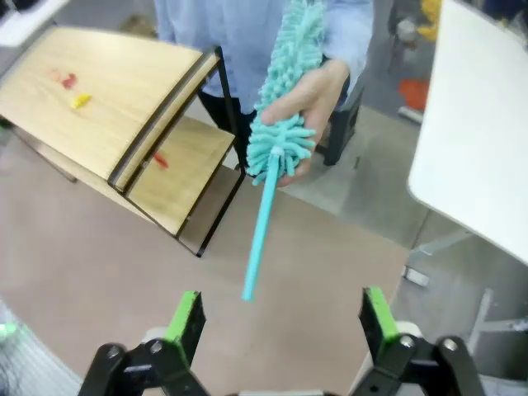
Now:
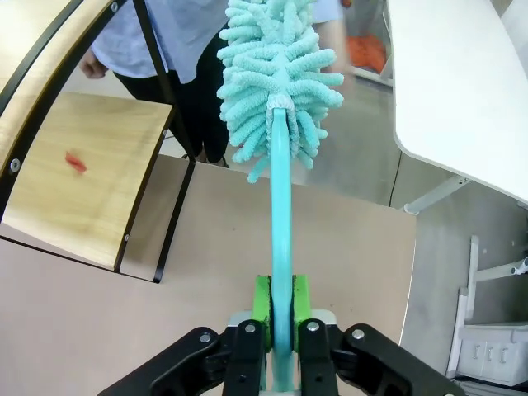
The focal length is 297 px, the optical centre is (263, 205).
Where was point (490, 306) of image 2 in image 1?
[489, 358]
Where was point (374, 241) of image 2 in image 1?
[367, 262]
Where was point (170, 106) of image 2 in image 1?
[233, 136]
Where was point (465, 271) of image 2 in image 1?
[472, 320]
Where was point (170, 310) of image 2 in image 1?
[203, 279]
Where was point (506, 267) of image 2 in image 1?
[508, 322]
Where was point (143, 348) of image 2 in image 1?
[175, 302]
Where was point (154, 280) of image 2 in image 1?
[197, 254]
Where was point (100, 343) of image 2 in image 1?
[142, 293]
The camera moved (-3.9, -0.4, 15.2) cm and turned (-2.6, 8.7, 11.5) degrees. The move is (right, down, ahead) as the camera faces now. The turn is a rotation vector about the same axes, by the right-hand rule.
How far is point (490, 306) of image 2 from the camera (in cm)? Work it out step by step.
Same point in image 1: (489, 358)
Lens distortion: too large to triangulate
Estimated depth ≈ 129.0 cm
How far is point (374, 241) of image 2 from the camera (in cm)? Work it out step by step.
Same point in image 1: (367, 262)
Lens distortion: too large to triangulate
Estimated depth ≈ 46.1 cm
